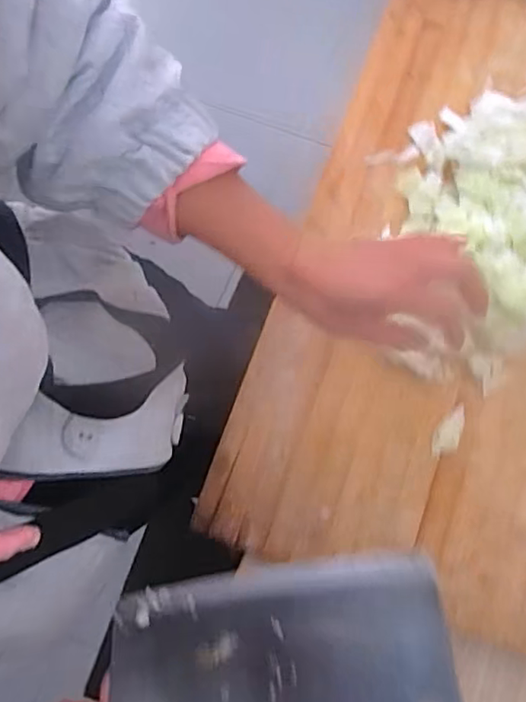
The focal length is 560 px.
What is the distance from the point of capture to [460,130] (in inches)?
18.18

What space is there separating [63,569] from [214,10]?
6.248 feet

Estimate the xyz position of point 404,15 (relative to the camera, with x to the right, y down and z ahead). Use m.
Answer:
(0.137, -0.324, 0.507)

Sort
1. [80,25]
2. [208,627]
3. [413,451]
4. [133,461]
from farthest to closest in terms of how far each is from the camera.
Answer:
[413,451], [133,461], [208,627], [80,25]

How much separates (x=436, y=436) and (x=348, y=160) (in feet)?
0.841

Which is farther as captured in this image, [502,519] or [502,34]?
[502,34]

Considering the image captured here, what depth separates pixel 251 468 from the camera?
46.4cm

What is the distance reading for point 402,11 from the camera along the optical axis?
0.508 meters

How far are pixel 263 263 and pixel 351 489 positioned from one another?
0.200 m

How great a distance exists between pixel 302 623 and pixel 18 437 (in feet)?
0.607

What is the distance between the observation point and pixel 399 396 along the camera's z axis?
44.3 cm

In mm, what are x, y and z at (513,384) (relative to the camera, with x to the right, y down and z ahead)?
(204, 26, 431)

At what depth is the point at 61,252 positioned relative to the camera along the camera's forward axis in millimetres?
383

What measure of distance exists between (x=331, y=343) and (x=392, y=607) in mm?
225

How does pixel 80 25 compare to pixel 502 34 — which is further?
pixel 502 34

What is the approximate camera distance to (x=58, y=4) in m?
0.245

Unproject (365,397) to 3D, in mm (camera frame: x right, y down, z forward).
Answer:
(85, 36, 449)

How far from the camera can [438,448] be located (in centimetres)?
43.0

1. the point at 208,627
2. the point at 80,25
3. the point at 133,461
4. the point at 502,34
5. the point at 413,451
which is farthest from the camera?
the point at 502,34

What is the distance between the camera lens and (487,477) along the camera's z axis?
1.404 ft

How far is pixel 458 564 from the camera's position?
41.2 centimetres

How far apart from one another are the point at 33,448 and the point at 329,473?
214 mm

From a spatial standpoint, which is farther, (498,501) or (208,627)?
(498,501)
